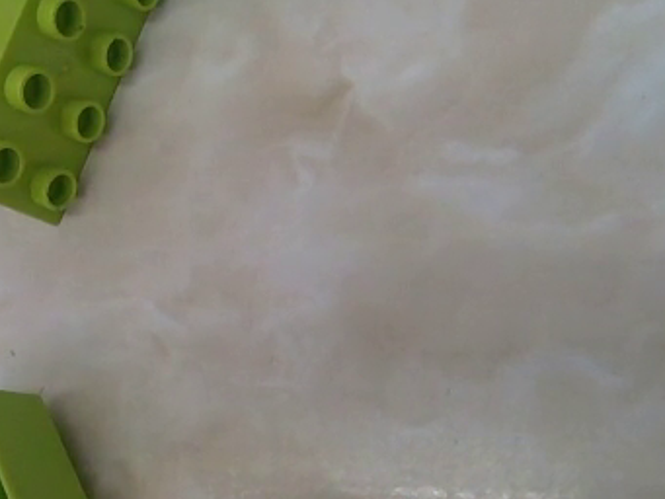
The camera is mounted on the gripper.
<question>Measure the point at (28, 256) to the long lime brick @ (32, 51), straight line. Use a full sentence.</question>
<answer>In the real scene, the point at (28, 256) and the long lime brick @ (32, 51) are separated by 1.9 inches, point to point.</answer>
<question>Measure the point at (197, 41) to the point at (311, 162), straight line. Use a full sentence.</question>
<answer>In the real scene, the point at (197, 41) and the point at (311, 162) are separated by 1.7 inches, point to point.</answer>
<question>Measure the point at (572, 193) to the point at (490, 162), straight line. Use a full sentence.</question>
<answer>In the real scene, the point at (572, 193) and the point at (490, 162) are separated by 0.6 inches, point to point.</answer>
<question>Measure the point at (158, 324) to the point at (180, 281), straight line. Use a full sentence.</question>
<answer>In the real scene, the point at (158, 324) and the point at (180, 281) are separated by 0.4 inches, point to point.</answer>
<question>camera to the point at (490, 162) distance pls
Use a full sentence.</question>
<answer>The distance from the camera to the point at (490, 162) is 5.3 inches.</answer>
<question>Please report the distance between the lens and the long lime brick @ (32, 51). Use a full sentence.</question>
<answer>The z-distance from the camera to the long lime brick @ (32, 51) is 5.9 inches.</answer>
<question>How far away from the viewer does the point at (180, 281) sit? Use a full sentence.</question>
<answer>From where the picture was taken, the point at (180, 281) is about 6.0 inches away.</answer>
